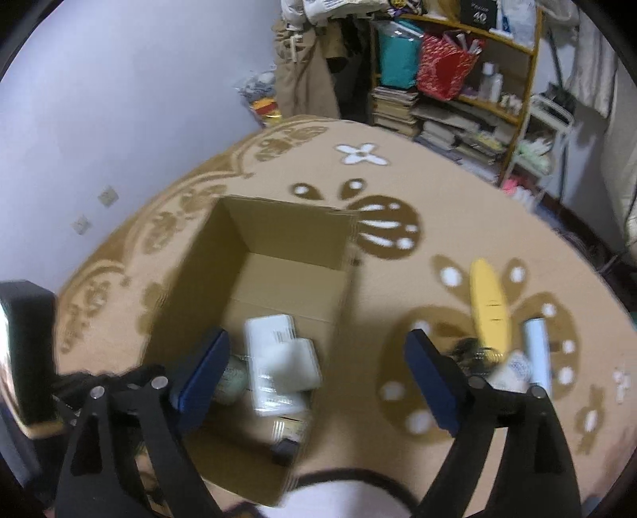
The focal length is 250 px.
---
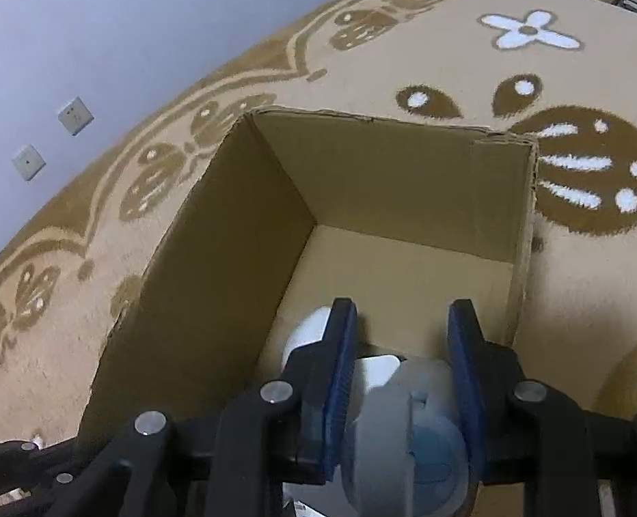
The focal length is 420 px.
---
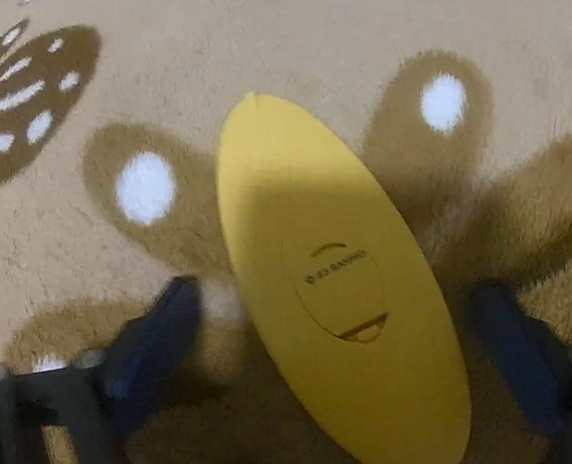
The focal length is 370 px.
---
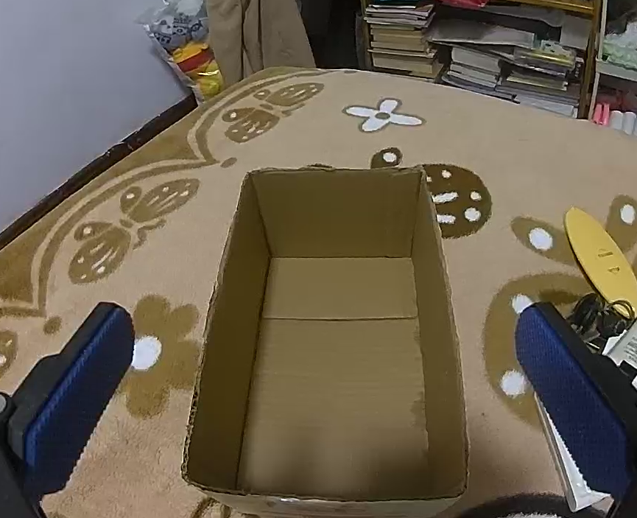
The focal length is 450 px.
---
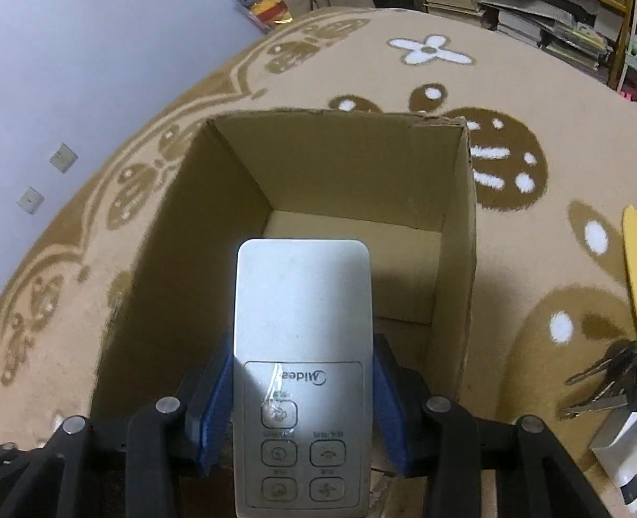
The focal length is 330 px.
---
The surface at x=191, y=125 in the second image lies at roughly forty-four centimetres from the camera.
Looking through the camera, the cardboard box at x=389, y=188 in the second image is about twenty-one centimetres away.
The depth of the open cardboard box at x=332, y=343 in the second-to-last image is thirty-seven centimetres.
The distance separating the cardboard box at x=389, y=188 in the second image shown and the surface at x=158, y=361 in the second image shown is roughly fourteen centimetres.
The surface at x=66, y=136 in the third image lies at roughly fourteen centimetres from the camera.
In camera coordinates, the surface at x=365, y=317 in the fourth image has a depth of thirty-nine centimetres.
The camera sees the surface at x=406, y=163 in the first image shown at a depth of forty-one centimetres.
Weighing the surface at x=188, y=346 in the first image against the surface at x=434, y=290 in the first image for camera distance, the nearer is the surface at x=188, y=346 in the first image.
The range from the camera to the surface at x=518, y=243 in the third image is ten centimetres.
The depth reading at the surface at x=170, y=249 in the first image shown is thirty-five centimetres.
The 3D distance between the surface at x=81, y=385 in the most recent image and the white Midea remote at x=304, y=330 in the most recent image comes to twenty-eight centimetres.
